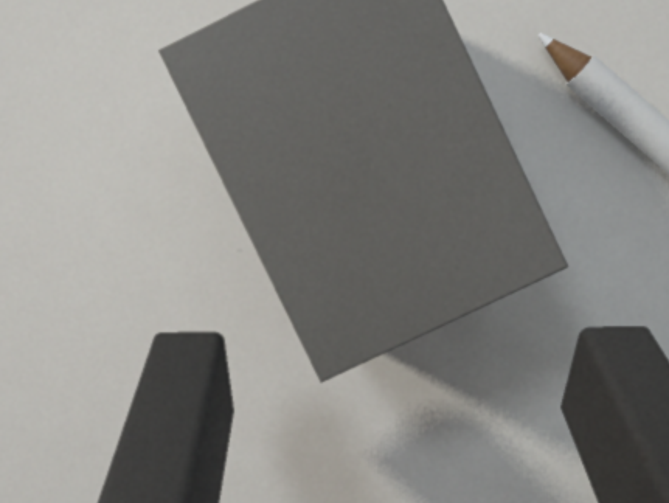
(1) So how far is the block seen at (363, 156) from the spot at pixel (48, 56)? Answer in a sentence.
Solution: From the block seen at (363, 156) to the spot at pixel (48, 56) it is 0.078 m.
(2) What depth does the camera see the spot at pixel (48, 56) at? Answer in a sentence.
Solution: Measured from the camera, the spot at pixel (48, 56) is 0.129 m away.
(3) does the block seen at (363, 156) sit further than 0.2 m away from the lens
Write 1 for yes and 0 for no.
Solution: 0
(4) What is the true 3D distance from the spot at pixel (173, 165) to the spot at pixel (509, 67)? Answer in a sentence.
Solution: As the crow flies, the spot at pixel (173, 165) to the spot at pixel (509, 67) is 0.071 m.
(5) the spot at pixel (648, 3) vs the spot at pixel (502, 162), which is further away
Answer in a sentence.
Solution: Of the pair the spot at pixel (648, 3) and the spot at pixel (502, 162), the one farther out is the spot at pixel (648, 3).
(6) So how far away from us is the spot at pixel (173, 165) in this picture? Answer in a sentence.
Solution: The range from the camera to the spot at pixel (173, 165) is 0.130 m.
